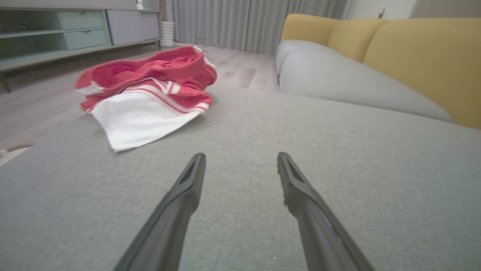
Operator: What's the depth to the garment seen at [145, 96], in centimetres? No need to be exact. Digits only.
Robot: 27
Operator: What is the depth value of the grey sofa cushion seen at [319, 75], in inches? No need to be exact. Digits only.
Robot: 30
